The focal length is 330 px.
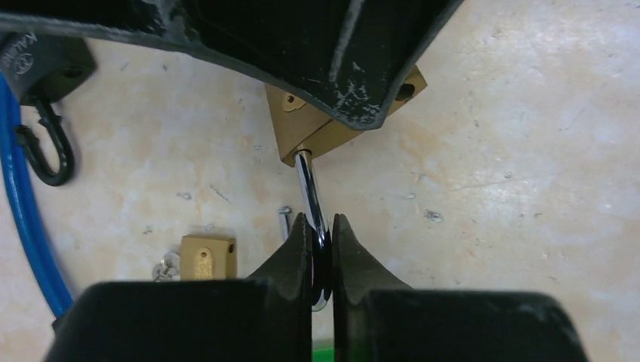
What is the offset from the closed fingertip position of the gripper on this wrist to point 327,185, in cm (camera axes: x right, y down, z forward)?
(0.1, -1.7, 2.6)

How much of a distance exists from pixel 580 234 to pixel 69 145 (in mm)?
294

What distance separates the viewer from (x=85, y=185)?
8.67 inches

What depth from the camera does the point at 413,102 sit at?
0.161 m

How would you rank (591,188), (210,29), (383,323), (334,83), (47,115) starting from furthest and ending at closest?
(47,115) → (591,188) → (334,83) → (210,29) → (383,323)

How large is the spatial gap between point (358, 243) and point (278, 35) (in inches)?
2.62

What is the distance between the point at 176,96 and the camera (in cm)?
19.6

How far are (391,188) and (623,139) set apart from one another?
0.332 ft

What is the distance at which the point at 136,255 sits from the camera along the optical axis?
0.697 ft

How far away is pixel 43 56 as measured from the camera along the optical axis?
0.189 metres

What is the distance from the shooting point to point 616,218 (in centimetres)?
14.2

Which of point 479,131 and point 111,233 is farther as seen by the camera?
point 111,233

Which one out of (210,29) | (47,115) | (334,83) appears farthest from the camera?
(47,115)

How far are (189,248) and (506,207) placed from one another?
0.170m

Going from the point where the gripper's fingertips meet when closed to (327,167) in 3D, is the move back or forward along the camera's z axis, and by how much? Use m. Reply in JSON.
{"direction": "forward", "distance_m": 0.025}

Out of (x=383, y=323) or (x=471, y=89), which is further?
(x=471, y=89)

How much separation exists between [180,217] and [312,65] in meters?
0.155

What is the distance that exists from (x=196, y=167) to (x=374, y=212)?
10.9 cm

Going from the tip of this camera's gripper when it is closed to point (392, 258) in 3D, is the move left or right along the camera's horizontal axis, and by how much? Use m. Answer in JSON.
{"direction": "right", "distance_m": 0.035}

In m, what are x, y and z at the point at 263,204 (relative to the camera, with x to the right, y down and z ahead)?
(-0.035, 0.014, 0.186)

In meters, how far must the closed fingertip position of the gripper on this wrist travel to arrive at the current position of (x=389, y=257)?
0.044

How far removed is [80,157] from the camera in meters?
0.220

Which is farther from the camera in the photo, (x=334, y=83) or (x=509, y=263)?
(x=509, y=263)

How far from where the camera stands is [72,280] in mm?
230

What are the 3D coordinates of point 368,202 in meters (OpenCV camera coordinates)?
(0.023, 0.011, 0.170)

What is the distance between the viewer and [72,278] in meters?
0.229

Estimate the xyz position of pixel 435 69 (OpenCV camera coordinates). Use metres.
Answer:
(0.053, -0.054, 0.157)
